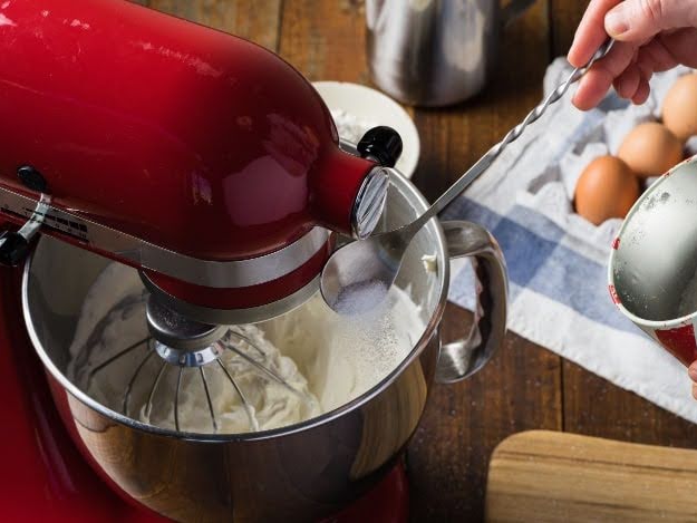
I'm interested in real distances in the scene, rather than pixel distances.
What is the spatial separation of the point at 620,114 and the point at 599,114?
0.03m

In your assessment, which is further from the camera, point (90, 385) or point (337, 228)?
point (90, 385)

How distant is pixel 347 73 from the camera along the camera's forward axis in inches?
47.9

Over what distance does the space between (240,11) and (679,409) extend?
2.32 ft

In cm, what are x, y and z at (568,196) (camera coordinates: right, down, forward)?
(23, -7, 107)

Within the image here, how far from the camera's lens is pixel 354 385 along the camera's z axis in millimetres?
741

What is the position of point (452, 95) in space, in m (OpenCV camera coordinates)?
(0.12, -0.19, 1.16)

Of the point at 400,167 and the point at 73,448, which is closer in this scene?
the point at 73,448

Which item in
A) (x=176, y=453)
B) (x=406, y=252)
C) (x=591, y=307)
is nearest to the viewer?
(x=176, y=453)

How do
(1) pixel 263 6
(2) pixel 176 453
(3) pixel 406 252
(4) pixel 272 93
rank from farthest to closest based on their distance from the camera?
(1) pixel 263 6 → (3) pixel 406 252 → (2) pixel 176 453 → (4) pixel 272 93

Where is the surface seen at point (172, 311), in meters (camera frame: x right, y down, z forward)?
(-0.10, 0.03, 0.61)

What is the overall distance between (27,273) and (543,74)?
2.43 feet

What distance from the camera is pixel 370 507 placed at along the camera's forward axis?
78 cm

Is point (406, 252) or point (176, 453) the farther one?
point (406, 252)

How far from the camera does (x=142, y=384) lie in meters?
0.76

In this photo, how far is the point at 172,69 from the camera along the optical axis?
473 millimetres

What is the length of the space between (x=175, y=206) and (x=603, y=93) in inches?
18.0

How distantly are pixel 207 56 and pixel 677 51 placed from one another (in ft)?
1.71

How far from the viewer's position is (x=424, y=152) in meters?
1.13

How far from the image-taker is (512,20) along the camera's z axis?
3.90ft

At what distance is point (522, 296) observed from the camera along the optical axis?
101 cm

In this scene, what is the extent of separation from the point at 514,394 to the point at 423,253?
0.30 m

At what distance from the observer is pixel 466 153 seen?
1128 millimetres
